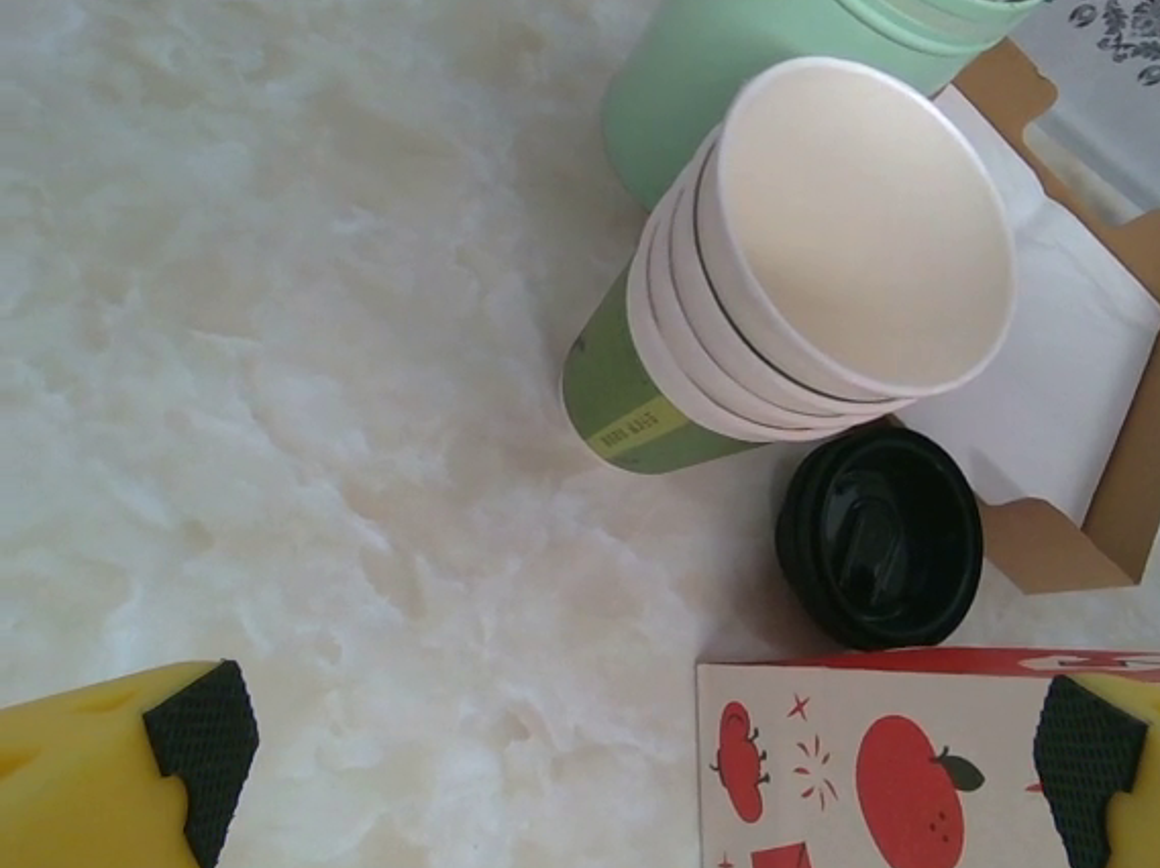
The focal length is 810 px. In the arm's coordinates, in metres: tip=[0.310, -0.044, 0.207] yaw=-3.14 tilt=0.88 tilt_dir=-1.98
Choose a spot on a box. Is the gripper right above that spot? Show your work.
Box: at (818, 805)
Going straight down, the gripper lands at: (382, 695)
Error right in the image ≈ 0.114 m
Error up in the image ≈ -0.030 m
Image right, in the arm's axes = (cos(yaw), sin(yaw)) = (cos(-3.14), sin(-3.14)) = (-1.000, -0.002)
Image up, in the arm's axes = (-sin(yaw), cos(yaw)) = (0.002, -1.000)
Move = error right × image right + error up × image up = 0.114 × (-1.000, -0.002) + (-0.030) × (0.002, -1.000) = (-0.114, 0.030) m
Target = tip + move = (0.310, -0.044) + (-0.114, 0.030) = (0.196, -0.014) m
Length of the move = √((-0.114)² + 0.030²) = 0.118 m
Lined up (within 0.02 m)? 0.118 ≥ 0.02, so no
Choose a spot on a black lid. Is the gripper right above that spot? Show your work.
Black lid: at (881, 530)
Going straight down, the gripper lands at: (382, 695)
Error right in the image ≈ 0.191 m
Error up in the image ≈ 0.066 m
Image right, in the arm's axes = (cos(yaw), sin(yaw)) = (cos(-3.14), sin(-3.14)) = (-1.000, -0.002)
Image up, in the arm's axes = (-sin(yaw), cos(yaw)) = (0.002, -1.000)
Move = error right × image right + error up × image up = 0.191 × (-1.000, -0.002) + 0.066 × (0.002, -1.000) = (-0.191, -0.066) m
Target = tip + move = (0.310, -0.044) + (-0.191, -0.066) = (0.119, -0.110) m
Length of the move = √((-0.191)² + (-0.066)²) = 0.202 m
Lined up (within 0.02 m)? 0.202 ≥ 0.02, so no
